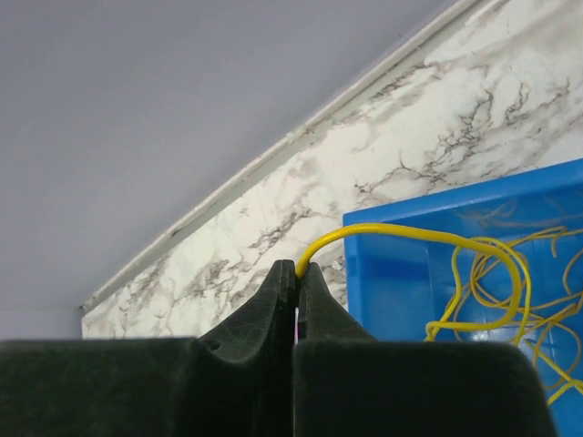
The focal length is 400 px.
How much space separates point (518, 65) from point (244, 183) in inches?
13.12

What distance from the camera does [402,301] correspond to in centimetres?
28.6

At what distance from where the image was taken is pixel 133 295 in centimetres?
66.3

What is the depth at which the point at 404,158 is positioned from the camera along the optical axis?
14.58 inches

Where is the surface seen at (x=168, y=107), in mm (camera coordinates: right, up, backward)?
(-124, 112, -409)

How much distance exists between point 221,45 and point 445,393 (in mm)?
375

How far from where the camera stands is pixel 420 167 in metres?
0.357

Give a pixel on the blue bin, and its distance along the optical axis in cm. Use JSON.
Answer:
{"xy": [473, 196], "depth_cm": 21.2}

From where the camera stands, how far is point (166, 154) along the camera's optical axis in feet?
1.544

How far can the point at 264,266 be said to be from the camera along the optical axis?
0.470 m

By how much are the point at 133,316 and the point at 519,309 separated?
57.2 cm

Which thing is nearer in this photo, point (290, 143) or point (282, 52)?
point (282, 52)

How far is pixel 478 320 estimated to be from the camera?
0.961ft

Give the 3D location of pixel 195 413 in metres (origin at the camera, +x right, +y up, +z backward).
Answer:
(-0.009, -0.018, -0.036)

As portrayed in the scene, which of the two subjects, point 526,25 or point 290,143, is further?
point 290,143

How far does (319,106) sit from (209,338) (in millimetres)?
408

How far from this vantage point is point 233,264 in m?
0.508

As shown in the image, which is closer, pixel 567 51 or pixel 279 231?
pixel 567 51
